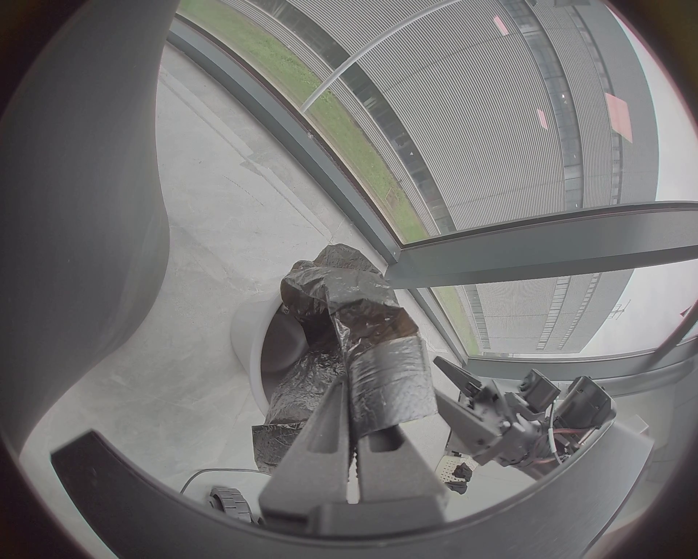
pixel column 434, row 353 z-depth (centimetres): 103.8
farther item, pixel column 386, row 250 vs pixel column 209, row 335: pixel column 386, row 250
dist pixel column 386, row 250 to pixel column 292, row 224 (centimetres): 34.8
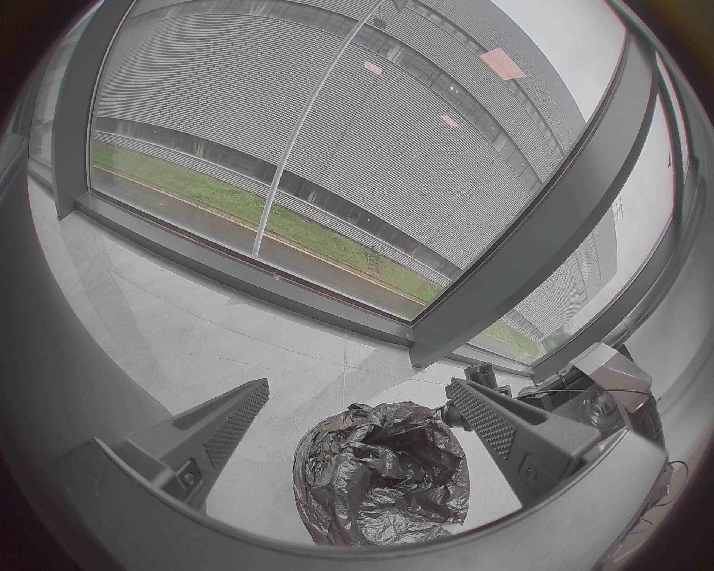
pixel column 305, row 306 z-depth (centimetres): 53.2
farther item, pixel column 442, row 326 vs pixel column 392, row 127: pixel column 442, row 326
dist pixel column 411, row 155 to pixel column 305, row 306 (centimetres): 46.5
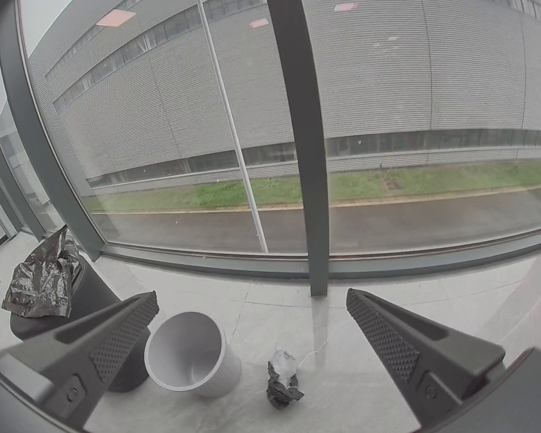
pixel column 202, row 210 z-depth (centimetres): 84.0
farther item, pixel column 348, row 260 vs pixel column 147, row 113: pixel column 348, row 260
dist pixel column 337, row 124 to pixel column 147, row 113 (centimetres): 66.3
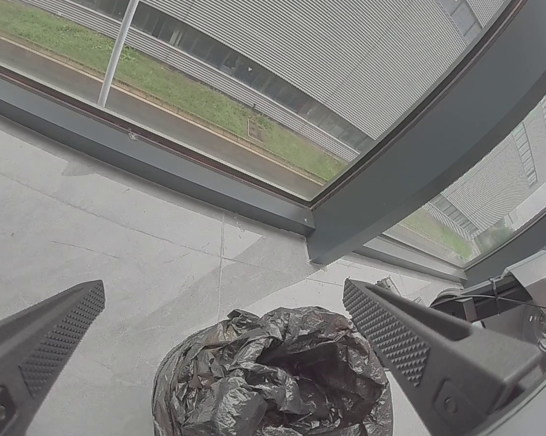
pixel column 148, row 75 z-depth (centimetres): 38.6
dist pixel column 64, row 204 to pixel column 36, row 45 (centimetres): 32.7
